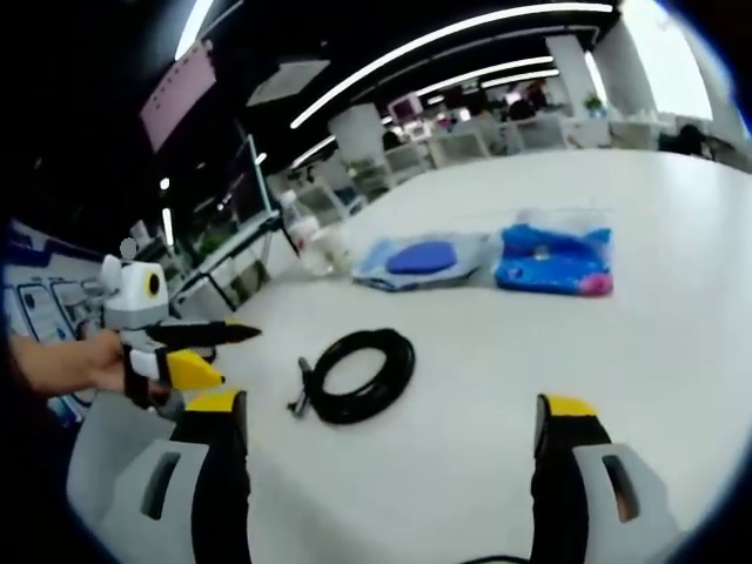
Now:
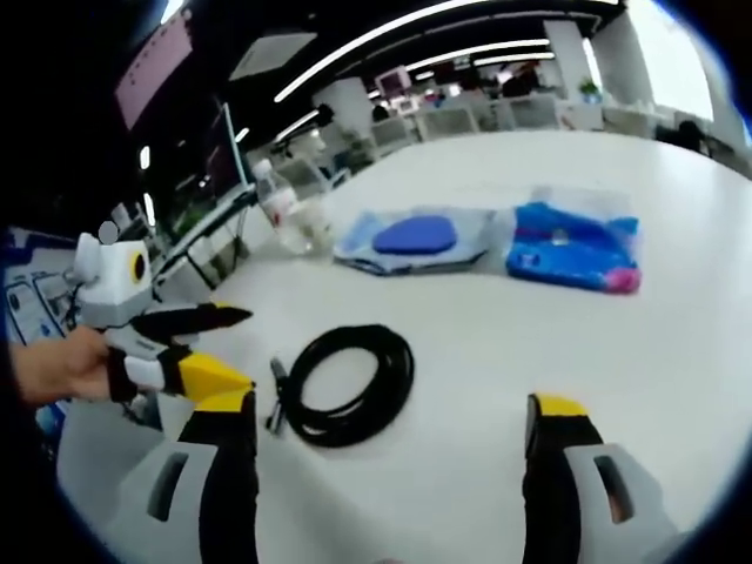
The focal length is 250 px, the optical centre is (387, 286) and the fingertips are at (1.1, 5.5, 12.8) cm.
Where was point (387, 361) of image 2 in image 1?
[393, 356]
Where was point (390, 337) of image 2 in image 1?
[397, 339]
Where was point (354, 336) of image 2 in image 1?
[368, 339]
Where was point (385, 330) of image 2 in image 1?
[394, 333]
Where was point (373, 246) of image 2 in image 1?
[386, 267]
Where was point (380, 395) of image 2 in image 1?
[386, 380]
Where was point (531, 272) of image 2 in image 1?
[515, 283]
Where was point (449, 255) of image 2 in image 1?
[448, 272]
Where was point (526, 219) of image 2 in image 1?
[511, 239]
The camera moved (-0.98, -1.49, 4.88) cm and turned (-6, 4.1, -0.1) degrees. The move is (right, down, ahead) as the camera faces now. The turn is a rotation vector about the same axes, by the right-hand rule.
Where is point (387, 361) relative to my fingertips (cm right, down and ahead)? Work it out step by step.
Same point in image 1: (393, 356)
Lens distortion: small
With the camera's turn undone = (393, 356) rotated by (6, -4.1, 0.1) degrees = (375, 329)
Disparity in y = 329 - 361 = -32 px
Pixels from centre = 329 - 286 = 43 px
Depth = (focal length × move down - pixels from centre × move ahead) / disparity = (250 × (-1.49) - 43 × 4.88) / (-32) = (-372.5 - 209.84) / (-32) = -582.34 / (-32) = 18.2 cm
Right of the camera ≈ 0.0 cm
Down from the camera ≈ 5.7 cm
From the fingertips = (right, down, depth) - fingertips = (0.0, 5.7, 18.2) - (1.1, 5.5, 12.8) = (-1.1, 0.2, 5.4) cm
Between the fingers? no
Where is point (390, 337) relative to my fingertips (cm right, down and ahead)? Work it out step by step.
Same point in image 1: (397, 339)
Lens distortion: small
With the camera's turn undone = (397, 339) rotated by (6, -4.1, 0.1) degrees = (379, 312)
Disparity in y = 312 - 337 = -25 px
Pixels from centre = 312 - 286 = 26 px
Depth = (focal length × move down - pixels from centre × move ahead) / disparity = (250 × (-1.49) - 26 × 4.88) / (-25) = (-372.5 - 126.88) / (-25) = -499.38 / (-25) = 20.0 cm
Right of the camera = (x - centre x) × depth / focal length = (390 - 387) × 20.0 / 250 = 0.2 cm
Down from the camera = (y - centre y) × depth / focal length = (337 - 286) × 20.0 / 250 = 4.1 cm
From the fingertips = (right, down, depth) - fingertips = (0.2, 4.1, 20.0) - (1.1, 5.5, 12.8) = (-0.9, -1.4, 7.2) cm
Between the fingers? no
